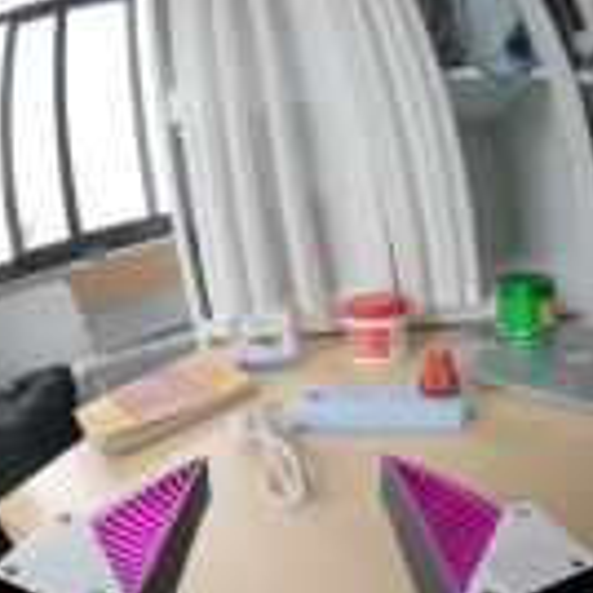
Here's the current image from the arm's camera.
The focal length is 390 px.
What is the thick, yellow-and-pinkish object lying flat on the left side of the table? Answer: It is a book.
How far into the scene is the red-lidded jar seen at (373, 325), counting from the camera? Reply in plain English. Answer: That's 53.9 cm.
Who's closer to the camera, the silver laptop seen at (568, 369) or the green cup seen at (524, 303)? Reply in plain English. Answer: Should be the silver laptop.
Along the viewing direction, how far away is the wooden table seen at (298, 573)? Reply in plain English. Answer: 21.7 cm, roughly.
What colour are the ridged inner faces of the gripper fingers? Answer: They are bright magenta.
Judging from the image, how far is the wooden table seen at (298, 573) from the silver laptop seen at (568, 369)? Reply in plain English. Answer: I'd say 37.4 cm.
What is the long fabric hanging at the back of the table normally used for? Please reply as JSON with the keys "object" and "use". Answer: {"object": "curtain", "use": "covering an opening to block light or hide what is behind it"}
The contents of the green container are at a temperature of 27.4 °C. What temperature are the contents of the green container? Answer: The contents of the green container are at 27.4 °C.
